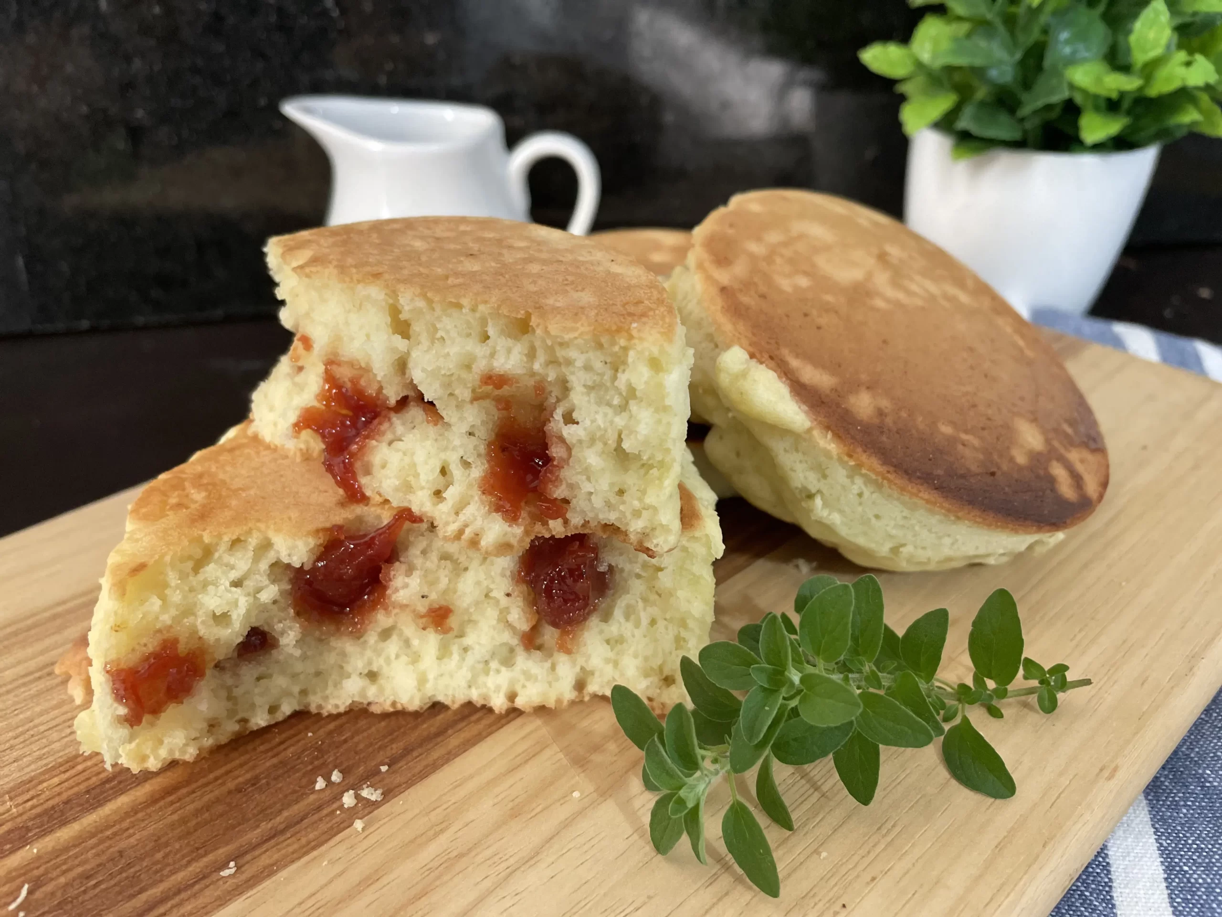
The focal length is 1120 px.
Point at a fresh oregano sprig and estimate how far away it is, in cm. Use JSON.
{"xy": [824, 710], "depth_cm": 15.4}
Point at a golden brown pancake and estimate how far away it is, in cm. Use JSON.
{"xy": [901, 359], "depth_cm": 21.1}
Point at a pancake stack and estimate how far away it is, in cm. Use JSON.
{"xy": [419, 501], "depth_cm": 18.8}
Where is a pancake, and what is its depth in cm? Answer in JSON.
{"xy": [378, 654], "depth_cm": 19.4}
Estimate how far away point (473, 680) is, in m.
0.19
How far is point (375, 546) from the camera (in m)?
0.19
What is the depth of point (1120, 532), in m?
0.23
